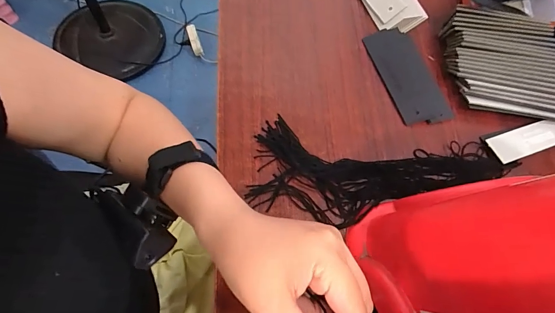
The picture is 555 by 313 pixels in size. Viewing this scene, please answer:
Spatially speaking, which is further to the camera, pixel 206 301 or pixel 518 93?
pixel 206 301

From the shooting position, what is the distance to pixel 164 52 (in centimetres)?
131.0

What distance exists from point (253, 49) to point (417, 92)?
0.653 ft

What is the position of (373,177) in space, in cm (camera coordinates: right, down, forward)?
(9.8, 2.1, 33.7)

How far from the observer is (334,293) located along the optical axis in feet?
0.555

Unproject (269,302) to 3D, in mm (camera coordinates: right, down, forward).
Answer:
(-4, 77, 175)

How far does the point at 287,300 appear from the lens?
17.3 centimetres

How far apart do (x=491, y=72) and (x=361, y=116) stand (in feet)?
0.547

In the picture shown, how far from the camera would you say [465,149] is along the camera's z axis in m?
0.363

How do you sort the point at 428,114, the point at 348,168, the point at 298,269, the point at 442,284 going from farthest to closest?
1. the point at 428,114
2. the point at 348,168
3. the point at 442,284
4. the point at 298,269

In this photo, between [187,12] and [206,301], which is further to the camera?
[187,12]

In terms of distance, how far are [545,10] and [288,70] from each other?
13.80 inches

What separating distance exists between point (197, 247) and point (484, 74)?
1.399 feet

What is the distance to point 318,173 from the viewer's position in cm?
32.8

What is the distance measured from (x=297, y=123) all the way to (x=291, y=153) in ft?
0.140

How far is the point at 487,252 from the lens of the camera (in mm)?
180

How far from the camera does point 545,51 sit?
1.296ft

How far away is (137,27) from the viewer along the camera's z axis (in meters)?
1.337

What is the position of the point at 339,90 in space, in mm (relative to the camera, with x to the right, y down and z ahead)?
(72, -76, 380)

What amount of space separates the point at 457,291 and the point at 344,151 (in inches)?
7.31

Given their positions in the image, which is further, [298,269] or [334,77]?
[334,77]

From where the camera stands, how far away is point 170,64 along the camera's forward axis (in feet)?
4.233

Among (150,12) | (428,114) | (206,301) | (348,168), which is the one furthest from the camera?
(150,12)
